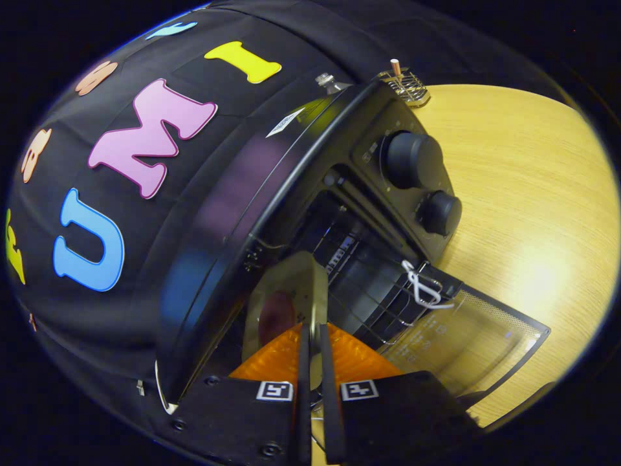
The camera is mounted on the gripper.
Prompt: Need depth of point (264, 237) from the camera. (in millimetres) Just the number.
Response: 85

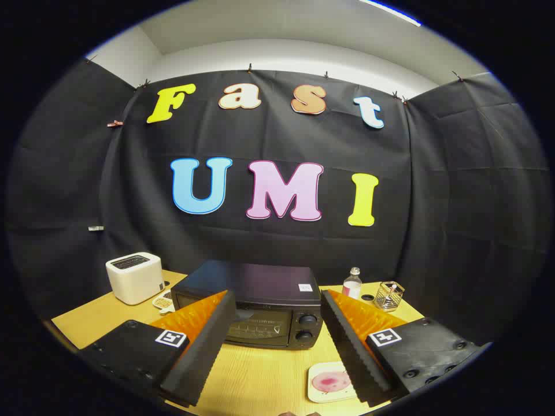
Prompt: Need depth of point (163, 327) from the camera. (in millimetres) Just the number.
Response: 69

